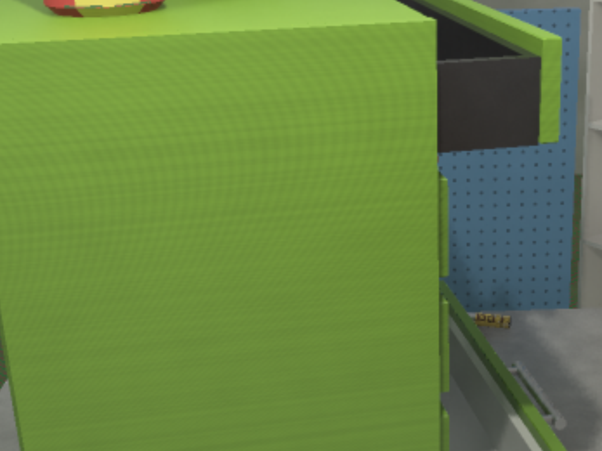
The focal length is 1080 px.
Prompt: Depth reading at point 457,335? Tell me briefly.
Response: Around 1.036 m.

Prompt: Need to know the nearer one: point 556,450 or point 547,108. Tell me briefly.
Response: Point 547,108, by the look of it.

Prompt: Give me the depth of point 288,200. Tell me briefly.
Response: 0.617 m or so.

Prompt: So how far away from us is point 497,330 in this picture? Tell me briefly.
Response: Around 1.204 m.

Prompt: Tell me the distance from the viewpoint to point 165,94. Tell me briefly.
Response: I'd estimate 0.590 m.

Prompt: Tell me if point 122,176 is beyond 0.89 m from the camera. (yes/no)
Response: No.

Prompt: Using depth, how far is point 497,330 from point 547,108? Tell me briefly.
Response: About 0.597 m.

